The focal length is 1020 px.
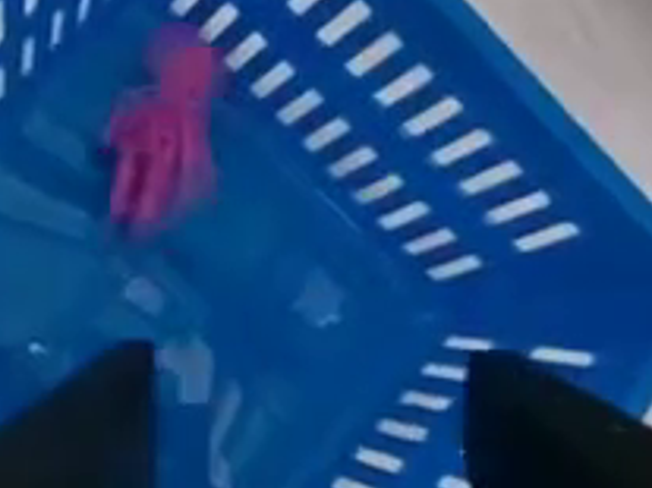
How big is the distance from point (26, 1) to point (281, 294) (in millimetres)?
72

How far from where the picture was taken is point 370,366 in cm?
19.1

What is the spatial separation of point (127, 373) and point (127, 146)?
0.083 meters

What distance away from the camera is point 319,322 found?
0.620 ft

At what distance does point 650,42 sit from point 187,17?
110 mm

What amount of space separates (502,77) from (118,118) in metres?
0.066

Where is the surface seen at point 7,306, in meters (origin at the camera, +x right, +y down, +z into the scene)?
(-0.054, 0.011, 0.167)

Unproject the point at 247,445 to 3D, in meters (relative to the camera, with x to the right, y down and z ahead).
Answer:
(-0.015, 0.036, 0.181)

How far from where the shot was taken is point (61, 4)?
0.501ft

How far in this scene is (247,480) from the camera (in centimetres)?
18.0

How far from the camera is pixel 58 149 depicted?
17.4 centimetres

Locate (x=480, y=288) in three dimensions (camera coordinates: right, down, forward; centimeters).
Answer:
(2.7, 0.8, 18.8)

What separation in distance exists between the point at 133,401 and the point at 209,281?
0.093m

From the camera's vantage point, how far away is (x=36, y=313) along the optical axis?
0.554 feet

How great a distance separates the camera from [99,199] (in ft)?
0.576

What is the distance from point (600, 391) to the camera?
158mm

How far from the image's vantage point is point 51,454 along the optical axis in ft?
0.250

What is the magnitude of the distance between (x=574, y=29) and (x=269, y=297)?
94 mm
